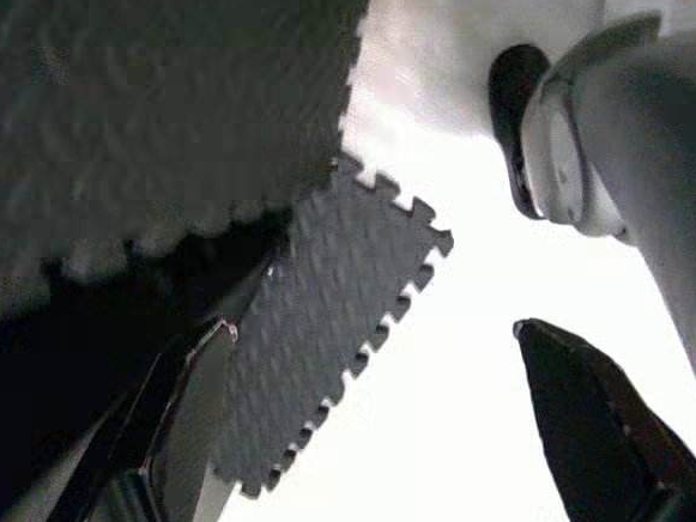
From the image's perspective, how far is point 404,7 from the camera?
51.0 cm

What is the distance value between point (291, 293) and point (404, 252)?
0.503ft

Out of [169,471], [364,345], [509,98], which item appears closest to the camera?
[169,471]

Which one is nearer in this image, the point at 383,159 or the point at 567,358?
the point at 567,358

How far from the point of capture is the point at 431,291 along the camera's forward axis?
0.606 m

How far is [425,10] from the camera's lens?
1.668 ft

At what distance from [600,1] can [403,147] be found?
23.4cm

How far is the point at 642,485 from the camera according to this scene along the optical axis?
68 mm

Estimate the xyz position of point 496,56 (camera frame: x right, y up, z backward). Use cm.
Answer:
(15.7, 21.5, -51.3)

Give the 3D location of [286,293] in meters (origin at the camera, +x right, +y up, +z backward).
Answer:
(-0.078, -0.042, -0.627)

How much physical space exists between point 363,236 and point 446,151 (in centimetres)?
13.7

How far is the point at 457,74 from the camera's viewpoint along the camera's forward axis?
52.3 centimetres

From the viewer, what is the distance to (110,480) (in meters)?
0.064

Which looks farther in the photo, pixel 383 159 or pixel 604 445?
pixel 383 159

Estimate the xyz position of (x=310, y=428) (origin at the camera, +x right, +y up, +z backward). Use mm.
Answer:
(-54, -245, -716)

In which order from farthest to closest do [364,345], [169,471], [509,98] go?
1. [364,345]
2. [509,98]
3. [169,471]

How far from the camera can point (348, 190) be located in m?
0.573

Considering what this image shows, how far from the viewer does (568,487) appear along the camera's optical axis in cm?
9.0

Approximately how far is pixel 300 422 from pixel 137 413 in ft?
2.222

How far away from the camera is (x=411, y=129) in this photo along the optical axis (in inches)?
21.41

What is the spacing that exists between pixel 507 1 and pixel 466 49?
5.8 centimetres

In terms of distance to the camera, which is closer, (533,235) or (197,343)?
(197,343)

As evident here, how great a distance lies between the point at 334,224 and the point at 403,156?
113 mm
